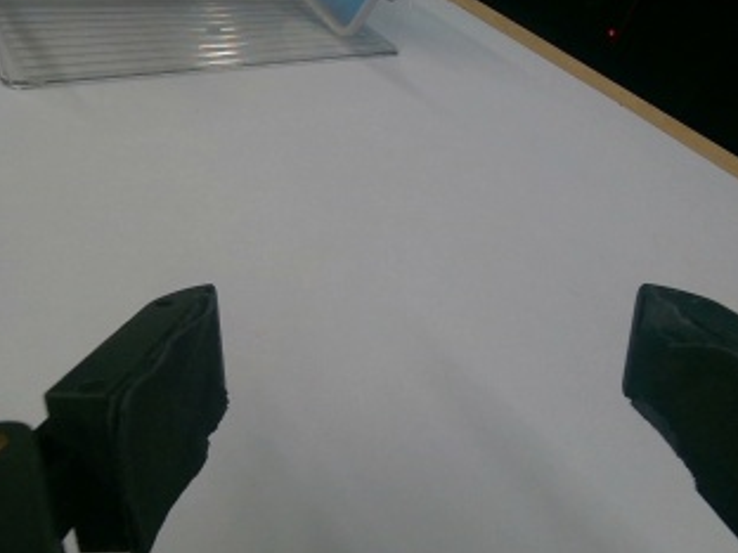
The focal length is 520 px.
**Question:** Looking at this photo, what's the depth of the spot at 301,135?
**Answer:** Looks like 27.7 centimetres.

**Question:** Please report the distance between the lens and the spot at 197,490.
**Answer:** Maybe 14.3 centimetres.

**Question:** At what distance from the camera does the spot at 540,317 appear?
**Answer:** Roughly 22.0 centimetres.

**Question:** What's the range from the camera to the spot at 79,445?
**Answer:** Around 6.2 centimetres.

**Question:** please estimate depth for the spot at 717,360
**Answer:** Roughly 7.3 centimetres.

